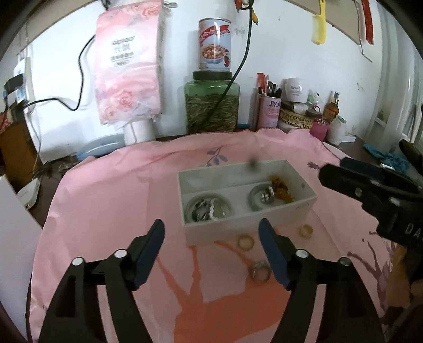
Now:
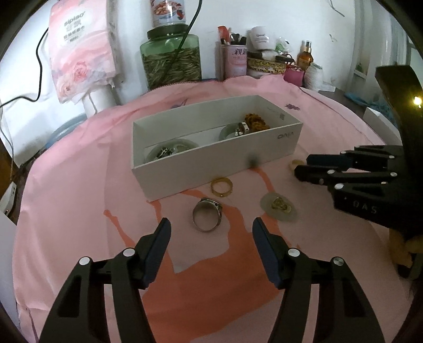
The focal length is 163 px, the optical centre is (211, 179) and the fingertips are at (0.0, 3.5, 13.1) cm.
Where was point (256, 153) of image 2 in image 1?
[277, 220]
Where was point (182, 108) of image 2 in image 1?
[219, 164]
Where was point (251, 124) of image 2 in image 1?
[276, 190]
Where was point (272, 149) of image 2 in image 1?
[290, 216]
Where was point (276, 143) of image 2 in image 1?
[294, 212]
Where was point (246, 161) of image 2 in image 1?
[268, 224]
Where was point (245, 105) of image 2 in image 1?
[273, 168]
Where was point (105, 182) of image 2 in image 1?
[145, 217]
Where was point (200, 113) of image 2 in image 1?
[236, 172]
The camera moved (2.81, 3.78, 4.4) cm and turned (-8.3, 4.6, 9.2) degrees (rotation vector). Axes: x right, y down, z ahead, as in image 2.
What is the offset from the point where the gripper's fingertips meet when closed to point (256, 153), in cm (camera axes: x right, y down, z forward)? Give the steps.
In image 1: (277, 220)
Lens distortion: too large to triangulate
Depth: about 16.5 cm
Right of the camera: about 4.7 cm
Down from the camera: about -2.7 cm
Offset = (right, down, depth) - fingertips = (4.7, -2.7, 16.5) - (0.0, 3.5, 13.1) = (4.7, -6.2, 3.4) cm
Between the fingers? no
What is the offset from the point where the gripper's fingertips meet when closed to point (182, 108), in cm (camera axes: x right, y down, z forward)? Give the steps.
In image 1: (219, 164)
Lens distortion: too large to triangulate
Depth: about 19.2 cm
Right of the camera: about -3.8 cm
Down from the camera: about -9.1 cm
Offset = (right, down, depth) - fingertips = (-3.8, -9.1, 19.2) - (0.0, 3.5, 13.1) = (-3.8, -12.6, 6.1) cm
Between the fingers? no
